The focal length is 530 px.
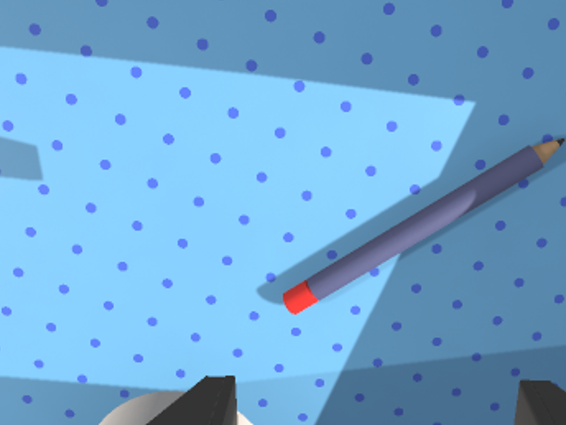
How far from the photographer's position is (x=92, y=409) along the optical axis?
0.263 meters

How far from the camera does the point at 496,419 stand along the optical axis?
0.825 feet

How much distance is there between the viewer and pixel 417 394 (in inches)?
9.83

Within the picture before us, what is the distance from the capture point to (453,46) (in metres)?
0.199

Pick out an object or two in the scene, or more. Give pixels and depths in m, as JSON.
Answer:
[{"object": "pen", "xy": [420, 226], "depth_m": 0.212}]

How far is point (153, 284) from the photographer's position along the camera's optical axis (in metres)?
0.240

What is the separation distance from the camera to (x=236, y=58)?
0.206 meters

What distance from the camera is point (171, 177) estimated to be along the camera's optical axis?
0.224 meters

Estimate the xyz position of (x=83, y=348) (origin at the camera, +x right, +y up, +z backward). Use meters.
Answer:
(-0.090, -0.061, -0.253)

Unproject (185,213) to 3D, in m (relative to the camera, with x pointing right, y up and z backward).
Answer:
(-0.041, 0.000, -0.229)

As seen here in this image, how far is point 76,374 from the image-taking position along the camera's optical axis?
0.846ft
